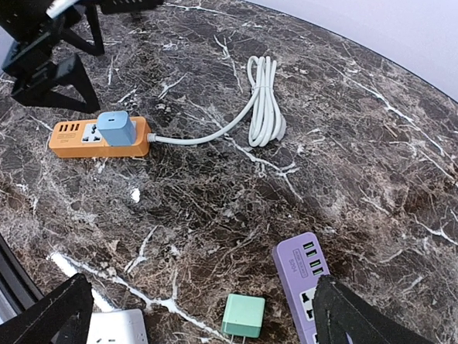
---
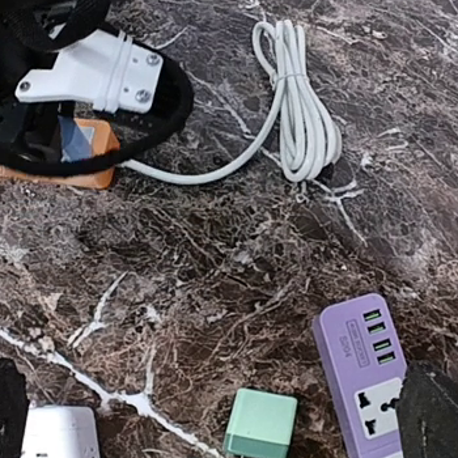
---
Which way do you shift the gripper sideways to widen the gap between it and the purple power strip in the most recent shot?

left

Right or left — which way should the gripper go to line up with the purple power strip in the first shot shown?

right

